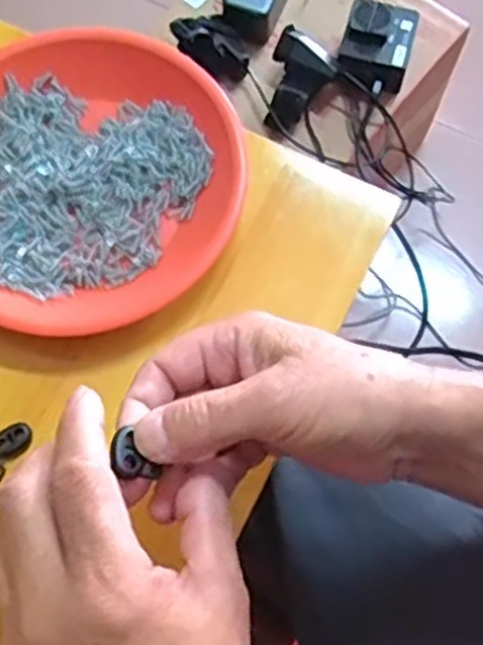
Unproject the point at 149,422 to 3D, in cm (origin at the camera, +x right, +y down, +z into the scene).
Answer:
(-3.8, 4.1, 31.5)

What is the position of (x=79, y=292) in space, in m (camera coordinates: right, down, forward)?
(-0.093, -0.017, 0.435)

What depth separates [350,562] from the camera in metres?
0.450

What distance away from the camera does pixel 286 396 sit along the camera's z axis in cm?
30.1

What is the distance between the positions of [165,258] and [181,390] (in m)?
0.122

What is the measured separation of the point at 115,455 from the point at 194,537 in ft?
0.151

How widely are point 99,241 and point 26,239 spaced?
0.042 m

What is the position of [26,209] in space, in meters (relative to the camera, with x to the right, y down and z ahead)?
(-0.126, -0.066, 0.444)

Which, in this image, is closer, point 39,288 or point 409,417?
point 409,417

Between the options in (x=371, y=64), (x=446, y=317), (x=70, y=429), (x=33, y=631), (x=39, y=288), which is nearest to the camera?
(x=33, y=631)

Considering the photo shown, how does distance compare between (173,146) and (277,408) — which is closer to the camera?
(277,408)

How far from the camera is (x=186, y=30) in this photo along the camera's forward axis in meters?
0.748

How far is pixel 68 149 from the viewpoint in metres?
0.457

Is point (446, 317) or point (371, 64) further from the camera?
point (446, 317)

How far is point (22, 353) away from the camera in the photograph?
43.6 centimetres

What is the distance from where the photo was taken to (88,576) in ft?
0.856

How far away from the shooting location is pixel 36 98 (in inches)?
18.47

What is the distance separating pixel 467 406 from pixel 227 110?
0.770 feet

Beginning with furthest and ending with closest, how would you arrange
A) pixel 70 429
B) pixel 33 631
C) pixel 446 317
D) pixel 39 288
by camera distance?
pixel 446 317, pixel 39 288, pixel 70 429, pixel 33 631

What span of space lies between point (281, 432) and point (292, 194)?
20.3 cm

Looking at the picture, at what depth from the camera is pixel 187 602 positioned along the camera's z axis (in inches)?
11.20

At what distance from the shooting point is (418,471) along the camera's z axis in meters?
0.334

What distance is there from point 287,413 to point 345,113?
21.77 inches
